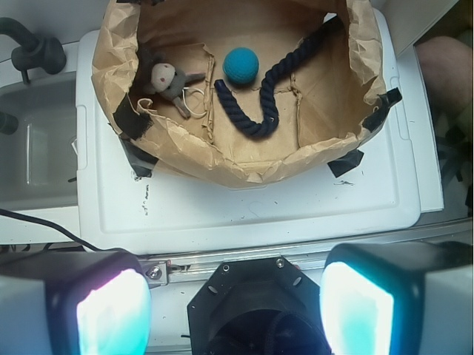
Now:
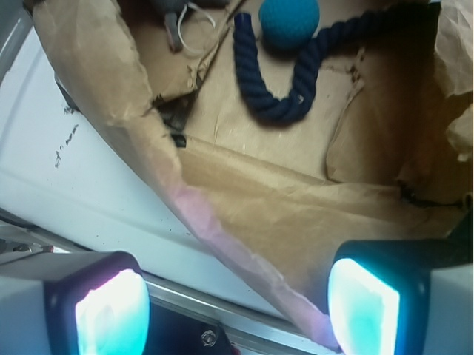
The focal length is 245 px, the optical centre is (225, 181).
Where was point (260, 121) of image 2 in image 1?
[254, 139]
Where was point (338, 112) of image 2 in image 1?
[294, 116]
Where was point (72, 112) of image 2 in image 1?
[140, 178]
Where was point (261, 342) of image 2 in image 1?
[307, 257]
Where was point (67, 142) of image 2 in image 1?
[146, 197]
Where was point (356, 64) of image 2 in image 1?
[293, 85]
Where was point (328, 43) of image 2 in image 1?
[273, 80]
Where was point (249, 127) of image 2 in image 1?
[249, 145]
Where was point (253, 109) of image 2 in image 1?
[248, 134]
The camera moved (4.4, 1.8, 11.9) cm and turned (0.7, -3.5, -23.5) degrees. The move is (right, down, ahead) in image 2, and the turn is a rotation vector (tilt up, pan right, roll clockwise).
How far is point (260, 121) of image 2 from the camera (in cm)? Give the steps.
Match in image 1: (254, 139)
Lens distortion: small
Corrected for the turn = (254, 139) rotated by (-0.7, 3.5, 23.5) degrees = (283, 160)
Shift in y = 160 − 121 = 39 px
Pixels from centre = 160 − 181 = -21 px
Depth = (focal length × move down − pixels from centre × move ahead) ÷ shift = (245 × 1.8 − (-21) × 11.9) ÷ 39 = (441 − (-249.9)) ÷ 39 = 690.9 ÷ 39 = 17.7 cm
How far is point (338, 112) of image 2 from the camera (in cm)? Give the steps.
Match in image 1: (294, 116)
Lens distortion: small
Corrected for the turn = (294, 116) rotated by (-0.7, 3.5, 23.5) degrees = (330, 154)
Shift in y = 154 − 112 = 42 px
Pixels from centre = 154 − 181 = -27 px
Depth = (focal length × move down − pixels from centre × move ahead) ÷ shift = (245 × 1.8 − (-27) × 11.9) ÷ 42 = (441 − (-321.3)) ÷ 42 = 762.3 ÷ 42 = 18.1 cm
